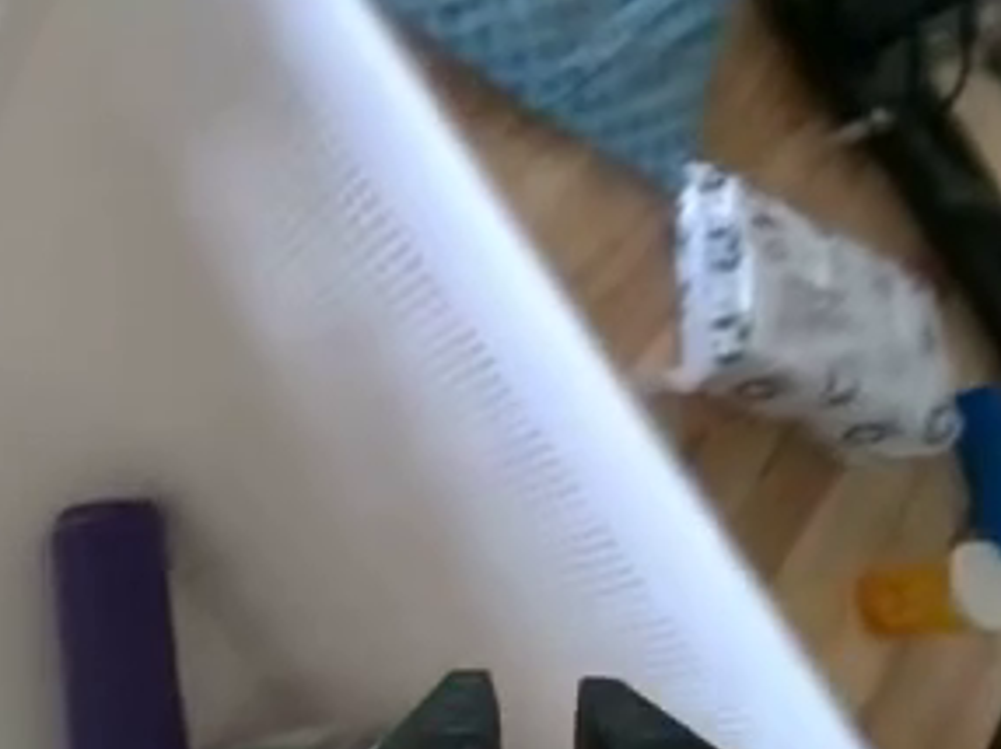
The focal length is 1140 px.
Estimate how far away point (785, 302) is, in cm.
55.4
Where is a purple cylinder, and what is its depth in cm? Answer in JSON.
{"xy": [106, 544], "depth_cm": 36.1}
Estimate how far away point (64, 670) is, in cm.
36.1
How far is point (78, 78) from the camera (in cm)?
27.7
